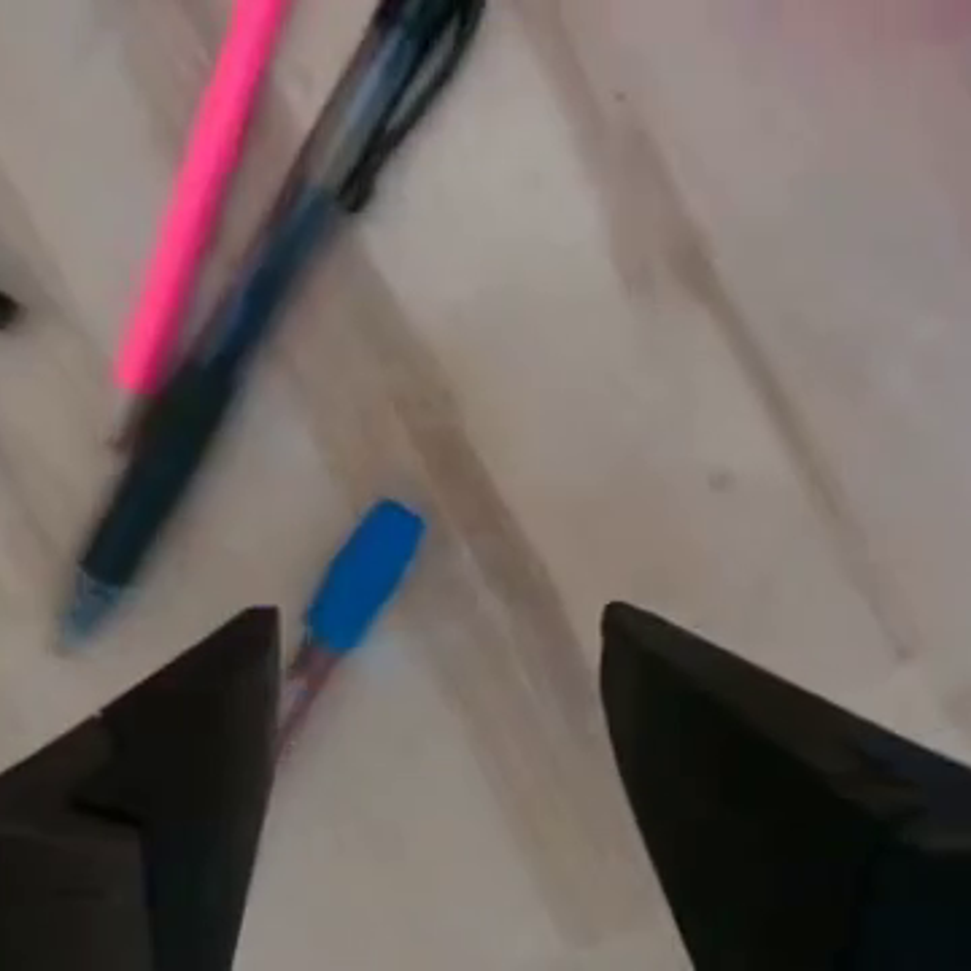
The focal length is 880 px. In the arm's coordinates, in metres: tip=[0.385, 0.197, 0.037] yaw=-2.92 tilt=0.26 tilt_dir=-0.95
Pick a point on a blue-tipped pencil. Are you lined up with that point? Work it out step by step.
Blue-tipped pencil: pixel (365, 573)
Spot straight below the gripper: (443, 583)
Offset right in the image ~ -0.012 m
Offset up in the image ~ 0.002 m
Image right, in the arm's axes = (cos(yaw), sin(yaw)) = (cos(-2.92), sin(-2.92)) = (-0.976, -0.220)
Image up, in the arm's axes = (-sin(yaw), cos(yaw)) = (0.220, -0.976)
Move = offset right * image right + offset up * image up = -0.012 * (-0.976, -0.220) + 0.002 * (0.220, -0.976) = (0.012, 0.001) m
New position = tip + move = (0.385, 0.197) + (0.012, 0.001) = (0.397, 0.198) m
Distance to move = sqrt(0.012**2 + 0.001**2) = 0.012 m
Lined up (within 0.02 m)? 0.012 < 0.02, so yes
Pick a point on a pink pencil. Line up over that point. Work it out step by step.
Pink pencil: pixel (195, 203)
Spot straight below the gripper: (443, 583)
Offset right in the image ~ -0.037 m
Offset up in the image ~ 0.058 m
Image right, in the arm's axes = (cos(yaw), sin(yaw)) = (cos(-2.92), sin(-2.92)) = (-0.976, -0.220)
Image up, in the arm's axes = (-sin(yaw), cos(yaw)) = (0.220, -0.976)
Move = offset right * image right + offset up * image up = -0.037 * (-0.976, -0.220) + 0.058 * (0.220, -0.976) = (0.049, -0.048) m
New position = tip + move = (0.385, 0.197) + (0.049, -0.048) = (0.434, 0.149) m
Distance to move = sqrt(0.049**2 + (-0.048)**2) = 0.069 m
Lined up before the move (within 0.02 m)? 0.069 >= 0.02, so no
